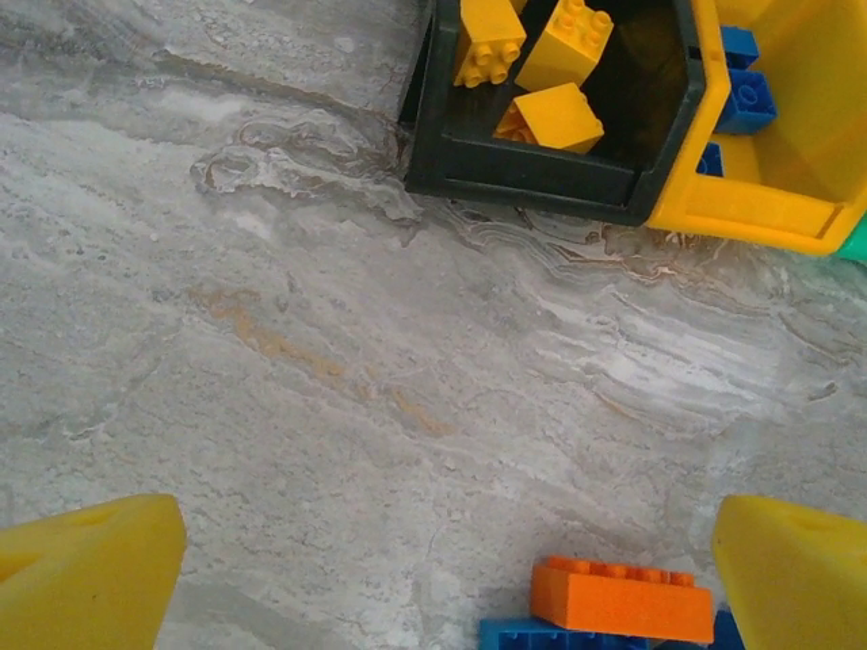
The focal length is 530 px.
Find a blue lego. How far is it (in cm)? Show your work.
Pixel: (751, 109)
Edge pixels: (744, 133), (753, 73)
Apparent span = sqrt((753 - 744)**2 + (133 - 73)**2) = 61 px
Real span ~ 3.6 cm
Depth = focal length * real span / apparent span = 530 * 3.6 / 61 = 31.3 cm
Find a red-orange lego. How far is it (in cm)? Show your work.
Pixel: (579, 595)
Edge pixels: (531, 589), (712, 609)
Apparent span = sqrt((712 - 531)**2 + (609 - 589)**2) = 182 px
Real span ~ 7.1 cm
Depth = focal length * real span / apparent span = 530 * 7.1 / 182 = 20.7 cm
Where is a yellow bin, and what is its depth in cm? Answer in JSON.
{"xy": [793, 169], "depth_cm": 30.8}
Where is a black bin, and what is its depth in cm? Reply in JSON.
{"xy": [645, 87], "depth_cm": 25.2}
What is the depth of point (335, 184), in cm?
25.1
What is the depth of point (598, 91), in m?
0.29
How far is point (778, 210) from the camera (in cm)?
26.9
